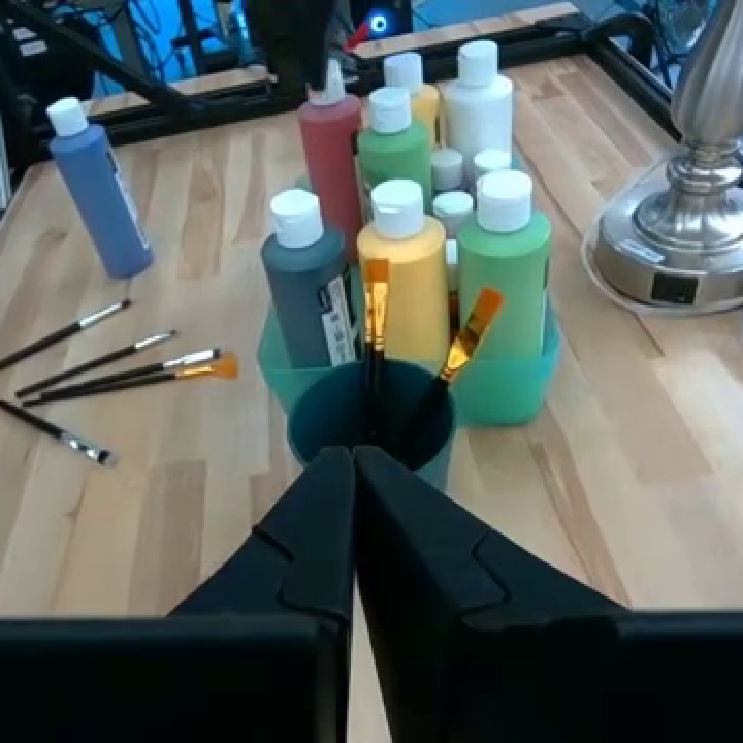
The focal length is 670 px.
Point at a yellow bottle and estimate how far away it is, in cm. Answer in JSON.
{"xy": [401, 65], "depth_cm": 47.7}
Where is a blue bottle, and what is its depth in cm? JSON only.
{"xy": [81, 145], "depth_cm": 55.6}
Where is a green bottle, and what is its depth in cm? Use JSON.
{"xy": [393, 143], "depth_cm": 45.0}
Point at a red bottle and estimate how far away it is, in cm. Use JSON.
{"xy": [333, 110], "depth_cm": 50.1}
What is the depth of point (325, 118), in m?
0.499
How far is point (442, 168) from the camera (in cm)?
49.5
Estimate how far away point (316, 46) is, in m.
0.425
